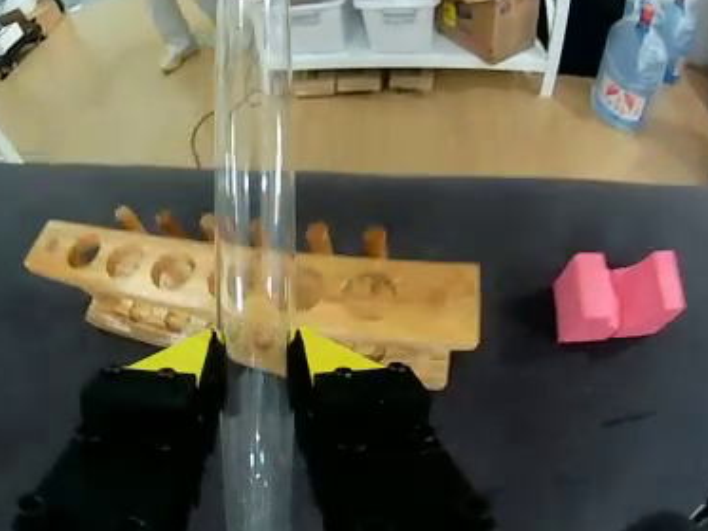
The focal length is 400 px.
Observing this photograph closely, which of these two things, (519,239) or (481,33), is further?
(481,33)

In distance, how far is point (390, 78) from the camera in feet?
4.76

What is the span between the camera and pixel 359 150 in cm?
134.0

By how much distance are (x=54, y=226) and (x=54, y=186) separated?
19.2 centimetres

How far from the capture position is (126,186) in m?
0.32

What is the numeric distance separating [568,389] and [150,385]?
0.758 ft

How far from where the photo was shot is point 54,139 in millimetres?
1608

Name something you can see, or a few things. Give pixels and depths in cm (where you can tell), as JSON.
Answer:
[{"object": "tube", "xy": [251, 222], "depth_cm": 10.4}, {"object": "pink block", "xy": [606, 292]}, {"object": "rack", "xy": [397, 296], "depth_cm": 16.1}]

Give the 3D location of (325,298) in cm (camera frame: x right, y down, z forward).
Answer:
(-1.1, 1.3, 16.2)

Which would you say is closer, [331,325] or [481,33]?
[331,325]

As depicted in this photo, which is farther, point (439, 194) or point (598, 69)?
point (598, 69)

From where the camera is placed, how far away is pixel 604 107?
4.237ft

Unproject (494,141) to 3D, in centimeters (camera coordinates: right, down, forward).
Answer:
(51.2, -41.0, 131.6)

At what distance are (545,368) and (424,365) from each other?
82mm

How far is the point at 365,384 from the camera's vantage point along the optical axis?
0.09m

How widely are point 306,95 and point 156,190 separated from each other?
134.5 centimetres

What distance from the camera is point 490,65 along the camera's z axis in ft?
4.24

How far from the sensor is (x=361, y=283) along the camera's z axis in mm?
166
